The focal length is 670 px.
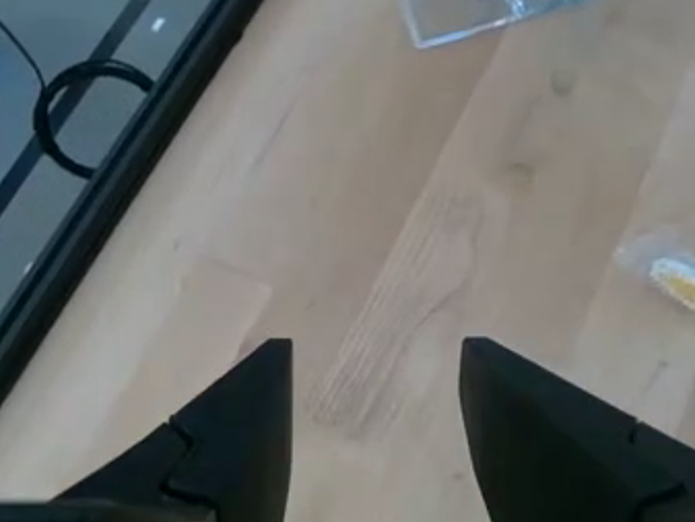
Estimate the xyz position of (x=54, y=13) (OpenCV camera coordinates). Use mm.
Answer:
(-862, -729, 1894)

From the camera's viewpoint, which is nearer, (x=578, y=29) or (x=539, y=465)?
(x=539, y=465)

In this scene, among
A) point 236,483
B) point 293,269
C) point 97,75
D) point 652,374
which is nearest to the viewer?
point 236,483

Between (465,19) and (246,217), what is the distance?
0.541 feet

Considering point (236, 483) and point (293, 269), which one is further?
point (293, 269)

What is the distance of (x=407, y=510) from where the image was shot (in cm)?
28.2

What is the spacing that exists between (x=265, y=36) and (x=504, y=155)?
17.4cm

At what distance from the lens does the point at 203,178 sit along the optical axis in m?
0.381

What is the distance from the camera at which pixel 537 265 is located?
310 mm

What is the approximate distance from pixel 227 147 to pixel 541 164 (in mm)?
174

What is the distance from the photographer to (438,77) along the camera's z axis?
36.6 cm

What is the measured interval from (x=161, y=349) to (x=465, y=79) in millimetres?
215

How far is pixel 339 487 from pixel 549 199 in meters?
0.164

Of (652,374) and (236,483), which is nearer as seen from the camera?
(236,483)

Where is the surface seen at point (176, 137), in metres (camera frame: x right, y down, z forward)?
(-0.104, -0.075, 0.399)

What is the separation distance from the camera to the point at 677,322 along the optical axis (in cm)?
28.4

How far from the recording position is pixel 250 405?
0.079 metres

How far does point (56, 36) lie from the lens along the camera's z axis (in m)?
1.844

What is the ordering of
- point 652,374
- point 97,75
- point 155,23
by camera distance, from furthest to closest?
point 155,23 > point 97,75 > point 652,374

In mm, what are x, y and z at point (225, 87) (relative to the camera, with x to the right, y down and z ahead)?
(-75, -107, 405)

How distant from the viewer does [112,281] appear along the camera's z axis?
0.369 metres

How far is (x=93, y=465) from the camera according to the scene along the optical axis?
327mm

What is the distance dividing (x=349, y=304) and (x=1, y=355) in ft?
0.624
